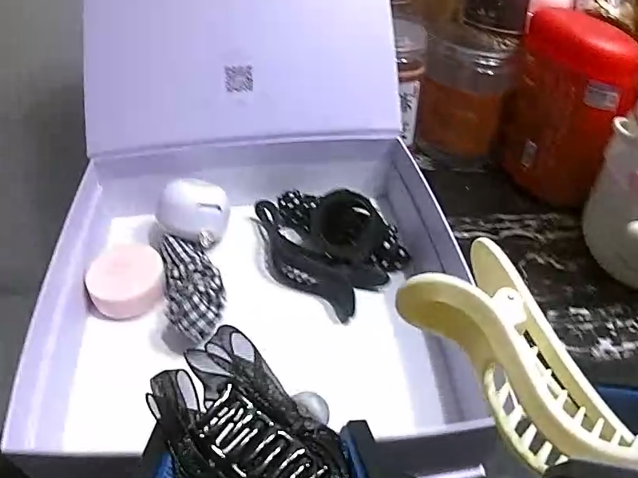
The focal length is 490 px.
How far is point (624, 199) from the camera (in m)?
0.25
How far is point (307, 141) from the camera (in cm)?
32.4
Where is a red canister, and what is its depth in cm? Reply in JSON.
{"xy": [571, 107], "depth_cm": 28.9}
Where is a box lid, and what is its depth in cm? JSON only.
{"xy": [239, 11], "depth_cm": 30.0}
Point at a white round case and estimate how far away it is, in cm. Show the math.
Pixel: (193, 204)
Edge pixels: (157, 200), (227, 219)
Span in the image = sqrt((227 - 157)^2 + (219 - 200)^2) = 73 px
Physical span ≈ 4.7 cm
Distance from the camera = focal length * physical span / span in the image = 490 * 4.7 / 73 = 31.5 cm
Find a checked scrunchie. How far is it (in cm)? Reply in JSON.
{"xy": [191, 284], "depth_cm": 28.0}
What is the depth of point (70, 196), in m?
0.63
